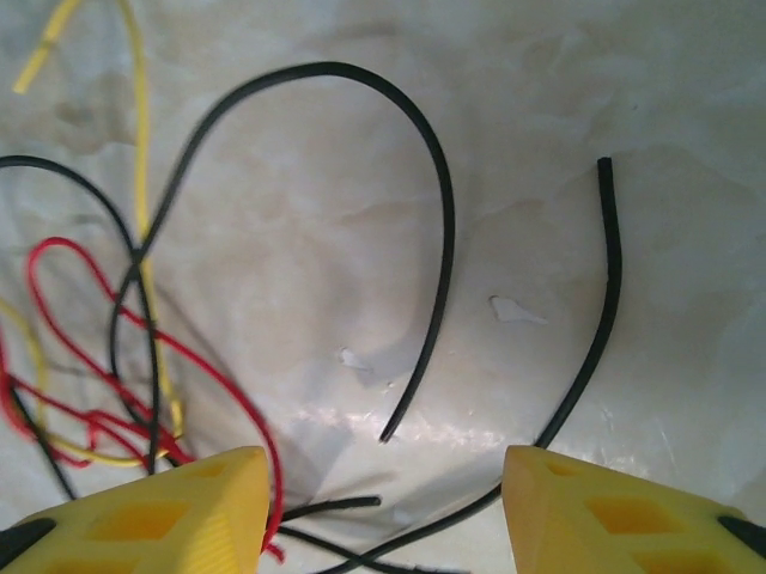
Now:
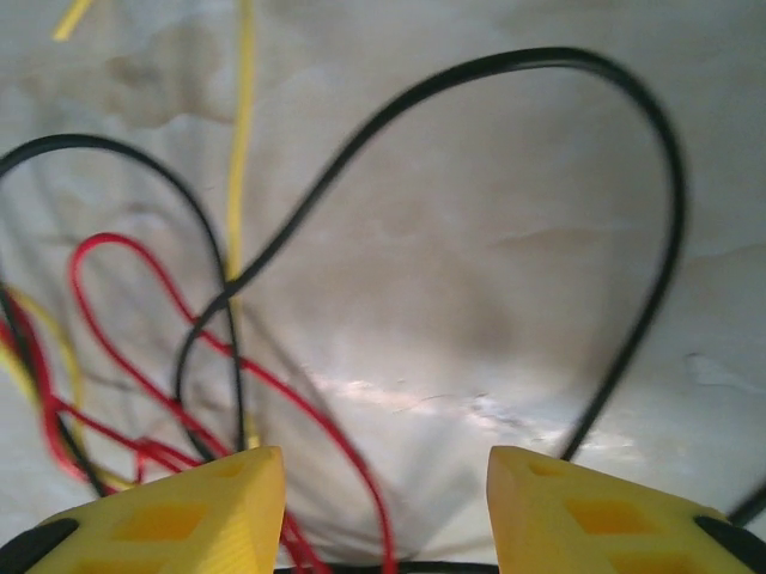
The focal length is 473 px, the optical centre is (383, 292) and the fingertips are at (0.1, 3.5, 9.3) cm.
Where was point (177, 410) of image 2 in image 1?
[115, 384]
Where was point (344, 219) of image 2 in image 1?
[228, 212]
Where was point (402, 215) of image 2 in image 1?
[270, 205]
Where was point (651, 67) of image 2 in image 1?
[426, 73]
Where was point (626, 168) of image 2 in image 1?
[420, 151]
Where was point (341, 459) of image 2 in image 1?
[244, 417]
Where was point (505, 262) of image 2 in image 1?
[348, 234]
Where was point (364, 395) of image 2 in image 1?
[256, 358]
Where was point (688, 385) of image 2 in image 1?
[494, 323]
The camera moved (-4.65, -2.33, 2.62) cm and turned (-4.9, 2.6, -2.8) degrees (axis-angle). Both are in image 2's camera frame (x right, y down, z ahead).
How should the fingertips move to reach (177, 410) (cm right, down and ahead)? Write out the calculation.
Same point in image 1: (115, 384)
Lens distortion: small
Corrected for the turn = (115, 384) rotated by (4.9, -2.6, 2.8) degrees = (86, 331)
Parallax in x = 86 - 177 = -91 px
Pixels from centre = 86 - 383 = -297 px
Depth = (focal length * move right - pixels from centre * move ahead) / parallax = (473 * (-4.65) - (-297) * 2.62) / (-91) = (-2199.45 - (-778.14)) / (-91) = -1421.31 / (-91) = 15.6 cm
Right of the camera = (x - centre x) * depth / focal length = (177 - 383) * 15.6 / 473 = -6.8 cm
Down from the camera = (y - centre y) * depth / focal length = (410 - 292) * 15.6 / 473 = 3.9 cm
Offset = (right, down, depth) - fingertips = (-6.8, 3.9, 15.6) - (0.1, 3.5, 9.3) = (-6.9, 0.4, 6.3) cm
Between the fingers? no
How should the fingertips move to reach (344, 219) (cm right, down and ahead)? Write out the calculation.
Same point in image 1: (228, 212)
Lens distortion: small
Corrected for the turn = (228, 212) rotated by (4.9, -2.6, 2.8) degrees = (206, 160)
Parallax in x = 206 - 344 = -138 px
Pixels from centre = 206 - 383 = -177 px
Depth = (focal length * move right - pixels from centre * move ahead) / parallax = (473 * (-4.65) - (-177) * 2.62) / (-138) = (-2199.45 - (-463.74)) / (-138) = -1735.71 / (-138) = 12.6 cm
Right of the camera = (x - centre x) * depth / focal length = (344 - 383) * 12.6 / 473 = -1.0 cm
Down from the camera = (y - centre y) * depth / focal length = (219 - 292) * 12.6 / 473 = -1.9 cm
Offset = (right, down, depth) - fingertips = (-1.0, -1.9, 12.6) - (0.1, 3.5, 9.3) = (-1.1, -5.4, 3.3) cm
Between the fingers? no
